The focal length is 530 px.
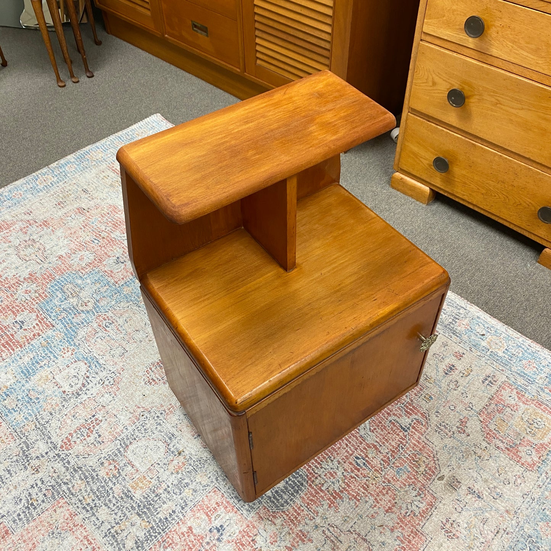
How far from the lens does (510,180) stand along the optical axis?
1597mm

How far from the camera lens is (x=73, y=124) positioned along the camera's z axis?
2314 millimetres

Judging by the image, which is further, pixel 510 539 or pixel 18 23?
pixel 18 23

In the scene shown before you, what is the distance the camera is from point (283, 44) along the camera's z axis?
2023 millimetres

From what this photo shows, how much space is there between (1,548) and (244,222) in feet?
2.87

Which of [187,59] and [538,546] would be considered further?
[187,59]

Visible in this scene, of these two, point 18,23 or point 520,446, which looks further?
point 18,23

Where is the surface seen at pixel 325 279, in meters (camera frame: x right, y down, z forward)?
(0.10, 0.01, 1.03)

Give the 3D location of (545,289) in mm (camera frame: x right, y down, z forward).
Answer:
(833, 45, 1640)

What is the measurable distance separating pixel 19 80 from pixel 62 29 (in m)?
0.33

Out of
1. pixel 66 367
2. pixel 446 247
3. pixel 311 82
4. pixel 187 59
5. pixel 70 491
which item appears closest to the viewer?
pixel 311 82

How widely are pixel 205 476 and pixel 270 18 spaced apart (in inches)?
63.9

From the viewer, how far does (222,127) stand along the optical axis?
0.94 m

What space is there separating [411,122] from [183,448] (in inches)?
48.8

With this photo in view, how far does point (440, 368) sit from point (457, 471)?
0.28m

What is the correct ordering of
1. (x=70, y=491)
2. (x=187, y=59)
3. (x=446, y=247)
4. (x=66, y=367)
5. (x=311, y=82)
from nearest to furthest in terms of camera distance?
(x=311, y=82) < (x=70, y=491) < (x=66, y=367) < (x=446, y=247) < (x=187, y=59)

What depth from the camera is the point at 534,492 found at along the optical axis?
1204 millimetres

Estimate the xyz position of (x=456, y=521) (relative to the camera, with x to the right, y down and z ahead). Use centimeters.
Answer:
(40, 54, 117)

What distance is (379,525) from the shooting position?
45.9 inches

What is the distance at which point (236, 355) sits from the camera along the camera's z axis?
92 cm

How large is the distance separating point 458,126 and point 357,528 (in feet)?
3.86

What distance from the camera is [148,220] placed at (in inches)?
38.1

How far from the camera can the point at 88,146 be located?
2.16 m
